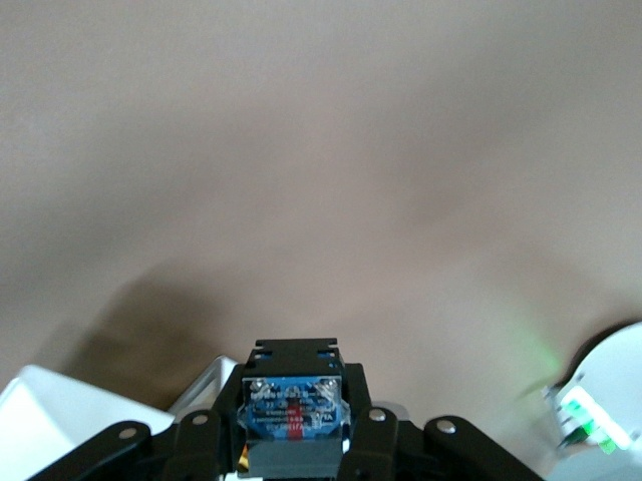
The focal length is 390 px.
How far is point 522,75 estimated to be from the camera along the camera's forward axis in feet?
1.013

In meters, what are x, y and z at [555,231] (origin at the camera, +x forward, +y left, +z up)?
(0.393, -0.236, 0.010)

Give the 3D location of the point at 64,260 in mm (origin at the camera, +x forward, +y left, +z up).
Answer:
(309, 208, -14)

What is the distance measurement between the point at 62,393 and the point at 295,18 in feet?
0.983

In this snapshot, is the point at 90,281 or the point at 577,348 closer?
the point at 90,281

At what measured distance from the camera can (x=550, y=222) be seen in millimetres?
386

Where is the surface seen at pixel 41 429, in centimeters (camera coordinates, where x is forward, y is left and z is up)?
(25.4, 18.6, -12.4)

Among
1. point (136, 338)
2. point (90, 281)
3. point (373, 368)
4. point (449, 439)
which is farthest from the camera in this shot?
point (373, 368)

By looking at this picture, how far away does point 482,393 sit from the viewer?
49.8 centimetres

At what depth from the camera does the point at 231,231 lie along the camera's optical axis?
32.6 centimetres

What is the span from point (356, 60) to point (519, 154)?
171mm

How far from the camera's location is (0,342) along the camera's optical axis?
333 mm

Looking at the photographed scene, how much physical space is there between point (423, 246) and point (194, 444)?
0.991ft

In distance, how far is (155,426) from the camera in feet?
0.958

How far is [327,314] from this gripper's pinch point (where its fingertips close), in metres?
0.224

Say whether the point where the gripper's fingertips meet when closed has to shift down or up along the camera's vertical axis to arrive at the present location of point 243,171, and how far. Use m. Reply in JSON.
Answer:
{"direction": "up", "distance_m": 0.115}

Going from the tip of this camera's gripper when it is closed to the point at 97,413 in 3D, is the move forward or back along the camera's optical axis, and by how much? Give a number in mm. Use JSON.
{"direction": "forward", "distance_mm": 106}

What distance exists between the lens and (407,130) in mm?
313

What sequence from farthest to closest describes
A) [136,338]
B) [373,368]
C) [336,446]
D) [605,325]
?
1. [605,325]
2. [373,368]
3. [136,338]
4. [336,446]

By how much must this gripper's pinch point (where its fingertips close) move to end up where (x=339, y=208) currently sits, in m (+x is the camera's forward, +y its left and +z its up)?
(0.171, -0.025, 0.088)

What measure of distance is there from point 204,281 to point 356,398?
244mm

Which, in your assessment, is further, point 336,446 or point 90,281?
point 90,281

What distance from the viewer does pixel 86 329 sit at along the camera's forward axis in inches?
13.51

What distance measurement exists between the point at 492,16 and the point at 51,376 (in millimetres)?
404

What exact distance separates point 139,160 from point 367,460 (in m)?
0.268

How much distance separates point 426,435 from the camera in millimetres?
108

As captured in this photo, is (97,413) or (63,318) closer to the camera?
(97,413)
